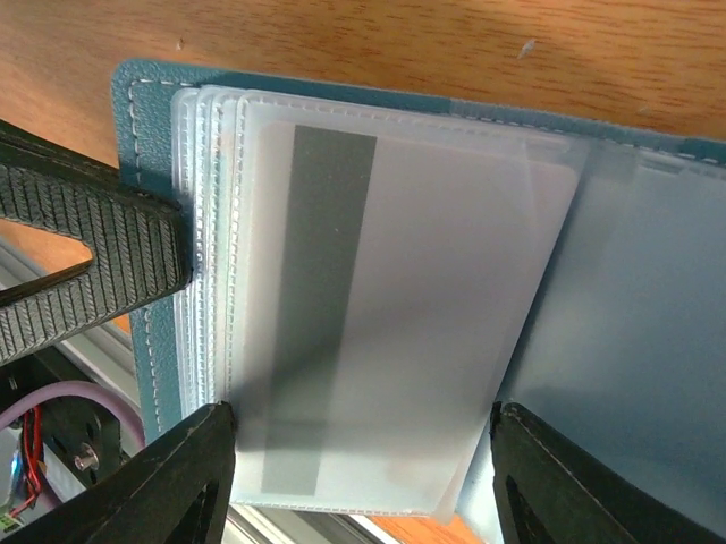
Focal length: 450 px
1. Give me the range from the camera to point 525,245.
80 mm
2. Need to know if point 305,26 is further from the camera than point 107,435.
no
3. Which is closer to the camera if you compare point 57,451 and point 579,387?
point 579,387
